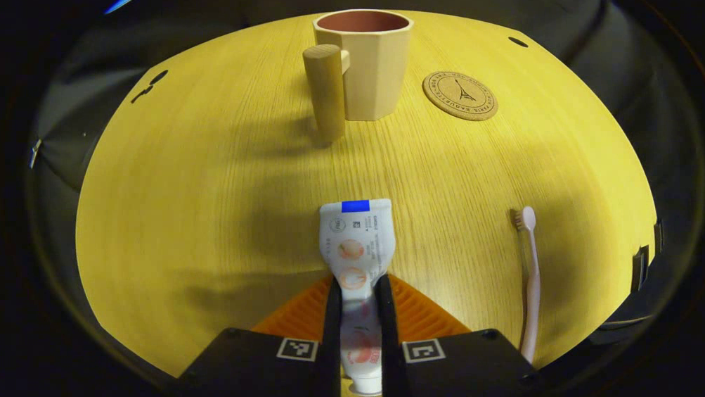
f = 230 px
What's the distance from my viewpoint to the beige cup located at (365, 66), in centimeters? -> It's about 13.5 cm away.
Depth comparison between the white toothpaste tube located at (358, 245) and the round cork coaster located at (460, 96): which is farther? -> Looks like the round cork coaster.
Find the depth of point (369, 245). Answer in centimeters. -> I'd say 13.6 cm.
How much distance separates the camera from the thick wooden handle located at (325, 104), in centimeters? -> I'd say 13.5 cm.
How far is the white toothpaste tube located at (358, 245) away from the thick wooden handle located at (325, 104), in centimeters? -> Straight line: 10.5 cm.
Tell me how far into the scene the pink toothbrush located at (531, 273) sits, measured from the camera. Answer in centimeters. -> Approximately 13.3 cm.
